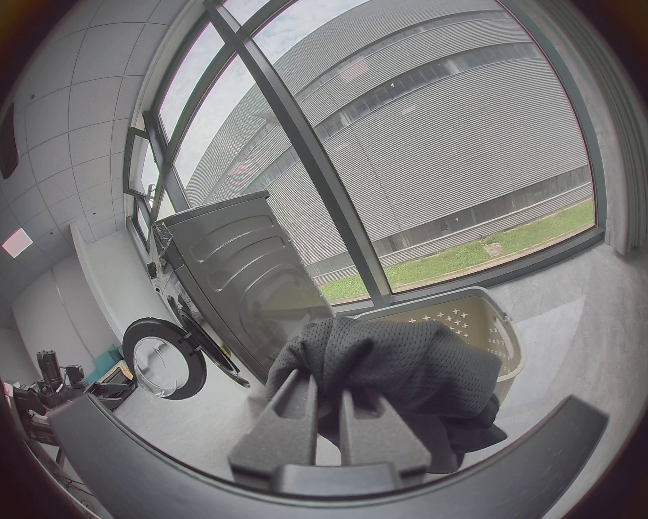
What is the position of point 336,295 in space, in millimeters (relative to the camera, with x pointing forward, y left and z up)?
(1216, -91, -255)

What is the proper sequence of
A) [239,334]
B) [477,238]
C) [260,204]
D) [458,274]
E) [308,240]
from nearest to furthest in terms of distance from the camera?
[239,334] < [260,204] < [477,238] < [458,274] < [308,240]

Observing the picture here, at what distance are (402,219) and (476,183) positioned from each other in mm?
403

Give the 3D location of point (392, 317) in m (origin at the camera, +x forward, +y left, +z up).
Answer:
(0.455, -0.189, -0.161)

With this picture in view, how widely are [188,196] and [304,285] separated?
1757mm

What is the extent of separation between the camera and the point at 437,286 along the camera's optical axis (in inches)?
33.10

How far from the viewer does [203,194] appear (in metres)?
1.34

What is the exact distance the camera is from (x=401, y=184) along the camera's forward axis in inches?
29.59

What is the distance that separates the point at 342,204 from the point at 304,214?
29.9cm

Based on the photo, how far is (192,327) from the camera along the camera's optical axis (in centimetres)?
60.8

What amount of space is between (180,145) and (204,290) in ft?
6.13

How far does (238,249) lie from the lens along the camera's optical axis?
458mm

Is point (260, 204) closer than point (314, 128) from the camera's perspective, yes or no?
Yes

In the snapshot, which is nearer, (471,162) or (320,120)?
(471,162)

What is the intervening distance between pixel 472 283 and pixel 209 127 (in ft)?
6.64

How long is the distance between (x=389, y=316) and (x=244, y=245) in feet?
1.50

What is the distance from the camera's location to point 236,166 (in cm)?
105.9

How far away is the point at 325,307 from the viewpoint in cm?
68.1

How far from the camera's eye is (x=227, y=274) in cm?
41.4

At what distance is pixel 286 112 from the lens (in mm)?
647

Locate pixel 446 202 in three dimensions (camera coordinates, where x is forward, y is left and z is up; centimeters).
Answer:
(69.8, -57.5, 26.6)

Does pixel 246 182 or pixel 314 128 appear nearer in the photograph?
pixel 314 128

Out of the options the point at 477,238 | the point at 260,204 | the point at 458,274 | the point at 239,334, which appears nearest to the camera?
the point at 239,334
